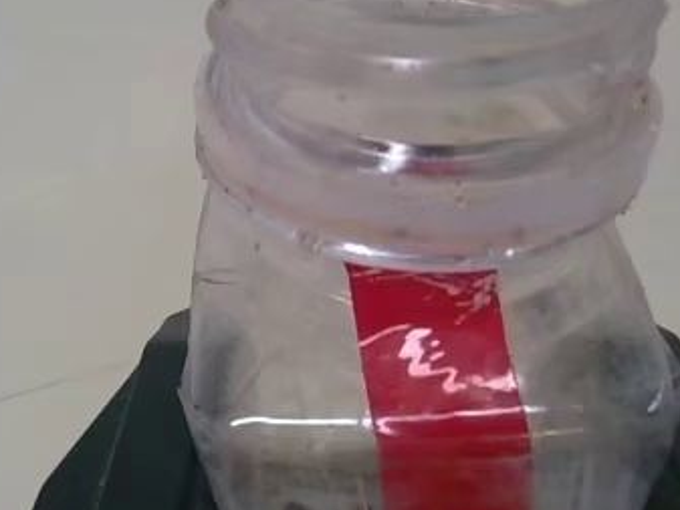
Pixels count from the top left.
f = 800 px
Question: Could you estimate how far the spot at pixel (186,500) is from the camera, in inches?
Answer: The depth is 2.4 inches.

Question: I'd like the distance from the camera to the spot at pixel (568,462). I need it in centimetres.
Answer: Maybe 6.2 centimetres.

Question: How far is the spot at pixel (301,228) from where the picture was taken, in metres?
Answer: I'd say 0.068 metres.

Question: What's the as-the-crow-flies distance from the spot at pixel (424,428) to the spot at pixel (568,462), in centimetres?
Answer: Approximately 1.2 centimetres.

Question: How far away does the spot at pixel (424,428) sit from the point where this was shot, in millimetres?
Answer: 60 millimetres, roughly.

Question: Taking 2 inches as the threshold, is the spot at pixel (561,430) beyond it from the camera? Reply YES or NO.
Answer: YES

